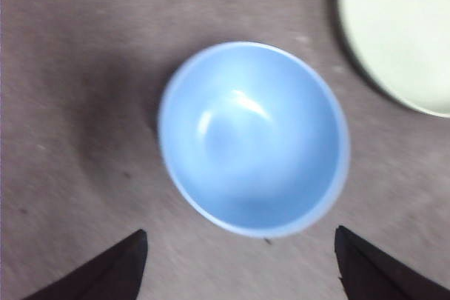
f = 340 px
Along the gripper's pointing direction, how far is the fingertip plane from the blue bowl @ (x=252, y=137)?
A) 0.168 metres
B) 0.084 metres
A
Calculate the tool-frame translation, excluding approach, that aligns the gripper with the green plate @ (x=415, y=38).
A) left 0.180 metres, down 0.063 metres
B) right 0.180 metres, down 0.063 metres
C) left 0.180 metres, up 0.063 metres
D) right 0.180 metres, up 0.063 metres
D
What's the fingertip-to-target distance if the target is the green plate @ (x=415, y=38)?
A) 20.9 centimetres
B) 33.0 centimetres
B
